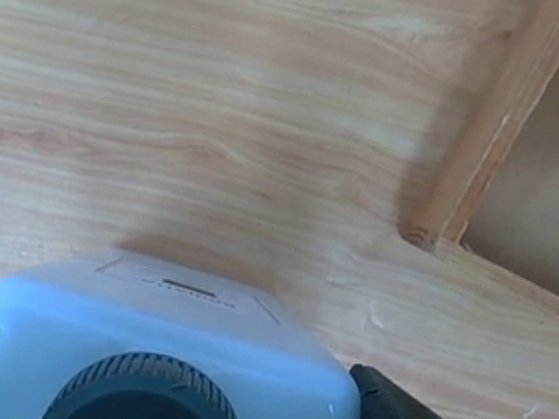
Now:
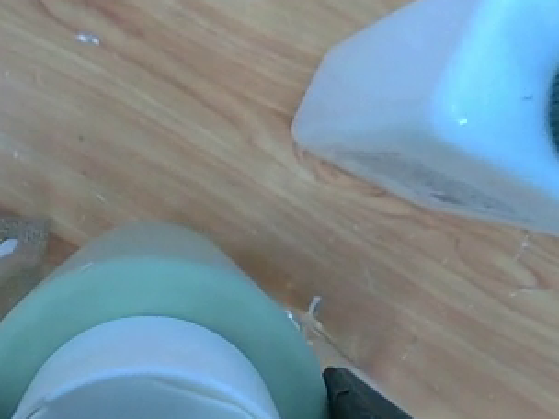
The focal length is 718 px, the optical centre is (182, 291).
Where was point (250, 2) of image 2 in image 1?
[36, 246]
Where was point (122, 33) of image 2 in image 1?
out of view
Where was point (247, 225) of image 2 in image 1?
out of view
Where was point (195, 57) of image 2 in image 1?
hidden
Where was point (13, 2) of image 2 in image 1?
out of view
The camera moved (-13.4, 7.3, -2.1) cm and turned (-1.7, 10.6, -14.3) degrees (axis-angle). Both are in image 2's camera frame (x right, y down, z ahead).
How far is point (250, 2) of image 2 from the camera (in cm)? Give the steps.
Match in image 1: (36, 246)
Lens distortion: small
Corrected for the turn = (36, 246) rotated by (1.7, -10.6, 14.3) degrees = (-89, 168)
Shift in x = -89 - 250 = -339 px
Pixels from centre = -89 - 182 = -271 px
Depth = (focal length * move right - pixels from centre * move ahead) / shift = (718 * (-13.4) - (-271) * (-2.1)) / (-339) = (-9621.2 - 569.1) / (-339) = -10190.3 / (-339) = 30.1 cm
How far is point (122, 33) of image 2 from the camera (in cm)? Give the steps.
Match in image 1: out of view, so can't triangulate
Depth by eye: about 29.8 cm
